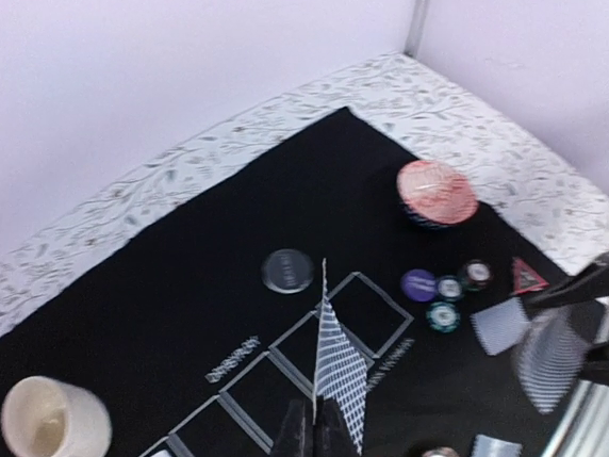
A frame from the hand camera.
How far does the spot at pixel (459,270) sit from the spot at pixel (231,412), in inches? Looks like 13.7 in.
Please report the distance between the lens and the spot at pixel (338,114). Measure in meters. The depth is 0.648 m.
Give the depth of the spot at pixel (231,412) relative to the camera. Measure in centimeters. It's 35.7 cm away.
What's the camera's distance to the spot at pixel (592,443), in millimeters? It's roughly 320 mm from the lens.
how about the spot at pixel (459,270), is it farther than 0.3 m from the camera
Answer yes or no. yes
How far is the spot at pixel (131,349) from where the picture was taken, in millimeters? Estimated at 388 mm.
